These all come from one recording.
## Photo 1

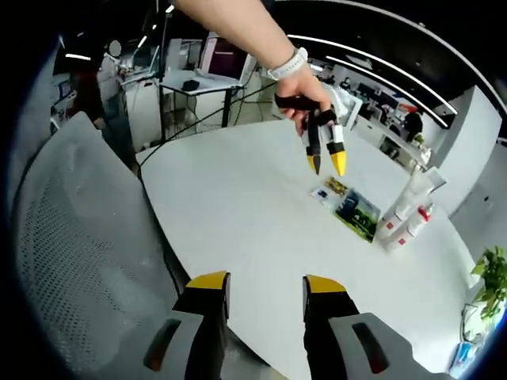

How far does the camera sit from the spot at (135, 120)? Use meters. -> 1.161
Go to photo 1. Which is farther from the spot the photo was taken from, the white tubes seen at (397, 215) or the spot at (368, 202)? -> spot at (368, 202)
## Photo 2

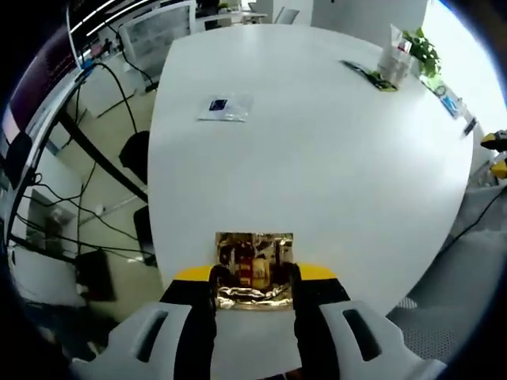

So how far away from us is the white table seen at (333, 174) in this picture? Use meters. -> 0.156
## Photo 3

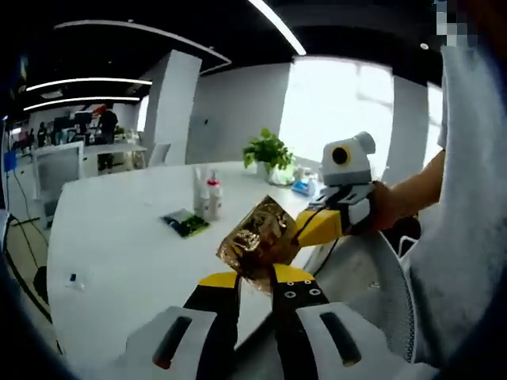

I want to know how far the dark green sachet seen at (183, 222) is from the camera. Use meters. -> 0.499
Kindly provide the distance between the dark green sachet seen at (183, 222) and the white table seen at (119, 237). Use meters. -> 0.220
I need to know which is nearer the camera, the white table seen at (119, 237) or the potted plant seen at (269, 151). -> white table
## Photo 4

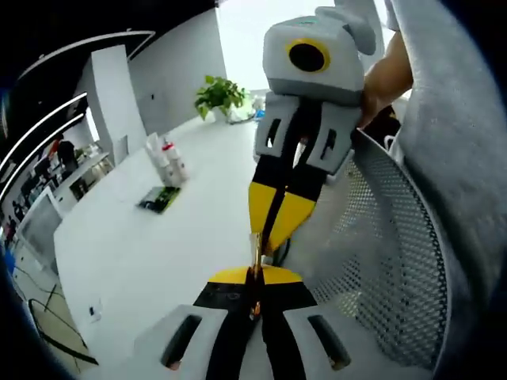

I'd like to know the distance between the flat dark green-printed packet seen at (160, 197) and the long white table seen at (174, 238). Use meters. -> 0.187
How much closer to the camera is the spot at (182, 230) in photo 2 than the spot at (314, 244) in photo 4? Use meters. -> 0.133
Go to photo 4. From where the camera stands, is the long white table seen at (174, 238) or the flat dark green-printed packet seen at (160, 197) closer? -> long white table
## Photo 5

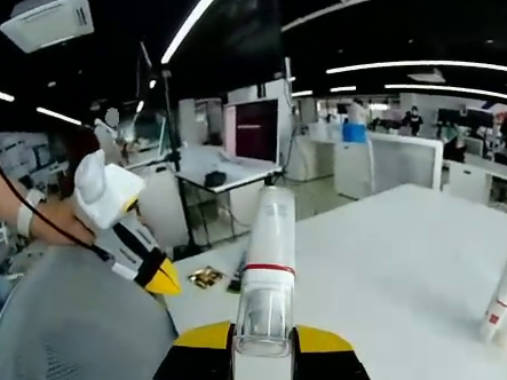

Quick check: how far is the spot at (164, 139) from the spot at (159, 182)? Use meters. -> 0.447
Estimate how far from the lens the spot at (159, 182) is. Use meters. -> 1.699
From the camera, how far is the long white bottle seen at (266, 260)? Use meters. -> 0.121
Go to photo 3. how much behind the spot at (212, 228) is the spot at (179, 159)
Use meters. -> 2.458
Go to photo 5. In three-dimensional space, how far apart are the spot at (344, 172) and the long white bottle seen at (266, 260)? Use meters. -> 3.085
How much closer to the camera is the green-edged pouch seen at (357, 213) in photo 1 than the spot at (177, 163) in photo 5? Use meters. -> 1.164
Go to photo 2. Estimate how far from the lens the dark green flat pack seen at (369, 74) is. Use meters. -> 0.277
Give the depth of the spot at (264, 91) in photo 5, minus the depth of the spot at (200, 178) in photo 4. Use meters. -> 0.363
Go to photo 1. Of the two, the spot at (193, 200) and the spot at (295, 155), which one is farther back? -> spot at (295, 155)
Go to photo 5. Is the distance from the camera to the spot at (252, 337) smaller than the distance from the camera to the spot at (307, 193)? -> Yes
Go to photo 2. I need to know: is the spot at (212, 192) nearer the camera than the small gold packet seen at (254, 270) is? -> No
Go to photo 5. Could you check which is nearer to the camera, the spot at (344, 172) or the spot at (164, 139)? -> spot at (164, 139)
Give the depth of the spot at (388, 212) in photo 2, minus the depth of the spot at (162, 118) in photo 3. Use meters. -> -2.226
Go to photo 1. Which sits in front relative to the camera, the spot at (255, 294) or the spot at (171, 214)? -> spot at (255, 294)
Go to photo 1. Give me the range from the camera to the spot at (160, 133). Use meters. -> 1.428
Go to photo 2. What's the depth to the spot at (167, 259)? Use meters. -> 0.123
